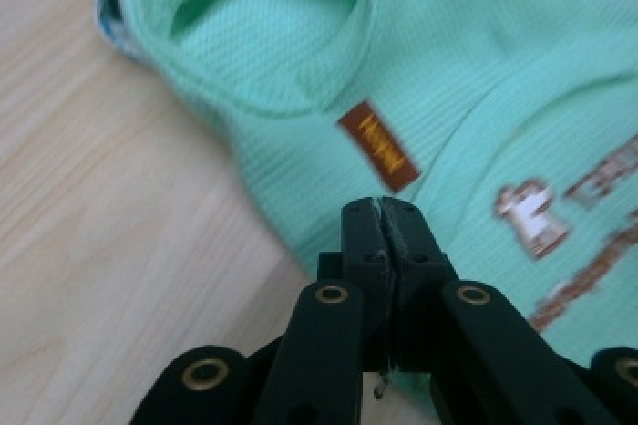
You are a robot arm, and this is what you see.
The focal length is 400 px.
1. Give the true size of the small brown label along its longest axis. Roughly is fine. Tell me briefly.
Best guess, 0.03 meters.
2. What's the as-the-crow-flies distance from the small brown label at [378, 157] to the garment at [540, 104]? Roughly is fine. Tell me briefly.
About 0.05 meters, straight-line.
3. What distance separates the garment from the camera? Roughly is fine. Answer in a sentence.
The garment sits about 0.12 meters away.
4. distance camera the small brown label
Roughly is fine. Tell me briefly.
Approximately 0.10 meters.
